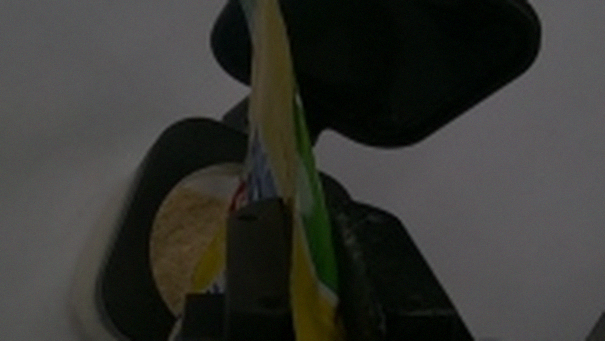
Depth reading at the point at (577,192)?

390mm

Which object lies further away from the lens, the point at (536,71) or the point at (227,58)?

the point at (536,71)

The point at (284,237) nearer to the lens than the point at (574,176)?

yep

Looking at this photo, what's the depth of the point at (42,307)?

256mm

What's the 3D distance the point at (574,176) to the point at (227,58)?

253mm

